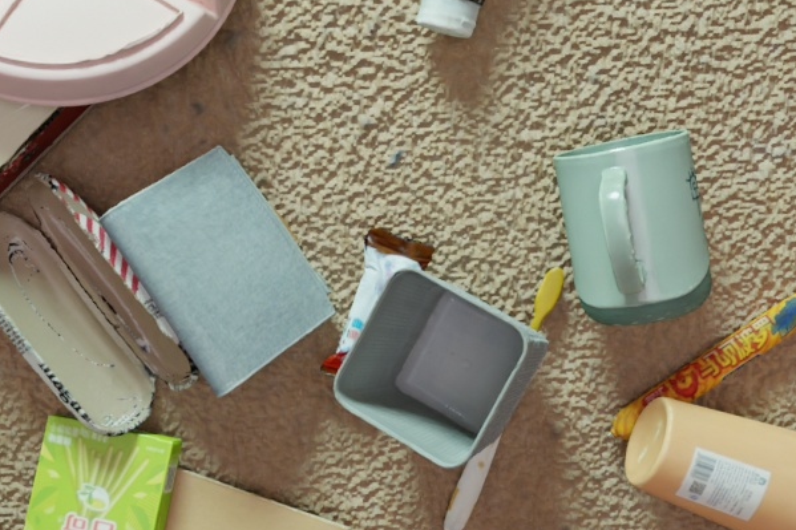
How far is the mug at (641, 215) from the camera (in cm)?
72.7
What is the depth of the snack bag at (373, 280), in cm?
77.7
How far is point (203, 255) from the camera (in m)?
0.736
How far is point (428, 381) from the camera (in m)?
0.684
